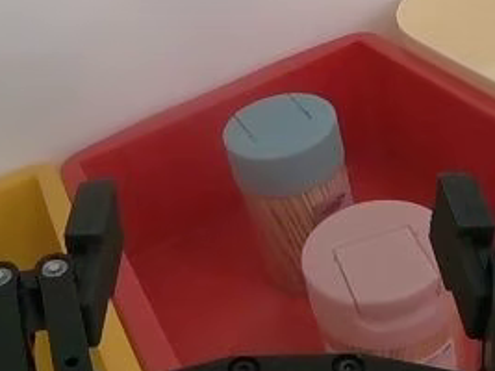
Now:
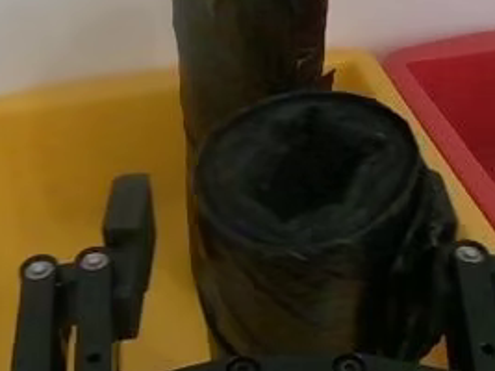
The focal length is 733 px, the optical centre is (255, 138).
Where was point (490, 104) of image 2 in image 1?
[195, 174]
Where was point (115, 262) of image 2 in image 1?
on the gripper
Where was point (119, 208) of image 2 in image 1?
on the gripper
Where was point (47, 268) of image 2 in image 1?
on the gripper
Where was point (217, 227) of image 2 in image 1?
moved
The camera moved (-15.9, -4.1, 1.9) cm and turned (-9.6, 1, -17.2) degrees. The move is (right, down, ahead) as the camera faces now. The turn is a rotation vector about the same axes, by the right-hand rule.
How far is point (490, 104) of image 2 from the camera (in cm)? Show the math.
In image 1: (195, 174)
Lens distortion: small
Corrected for the turn = (195, 174) rotated by (9.6, -1, 17.2) degrees = (192, 31)
Parallax in x = 192 - 490 = -298 px
Pixels from centre = 192 - 255 = -63 px
Depth = (focal length * move right - pixels from centre * move ahead) / parallax = (733 * (-15.9) - (-63) * 1.9) / (-298) = (-11654.7 - (-119.7)) / (-298) = -11535 / (-298) = 38.7 cm
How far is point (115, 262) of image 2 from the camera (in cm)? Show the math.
In image 1: it moves with the camera, so can't triangulate
Depth by eye ~ 15.5 cm
